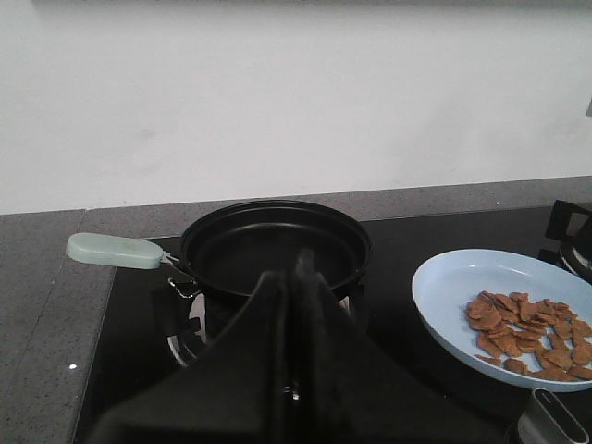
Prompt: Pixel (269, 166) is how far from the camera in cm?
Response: 66.1

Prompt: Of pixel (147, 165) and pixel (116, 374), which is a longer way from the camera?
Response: pixel (147, 165)

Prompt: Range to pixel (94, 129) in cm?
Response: 58.3

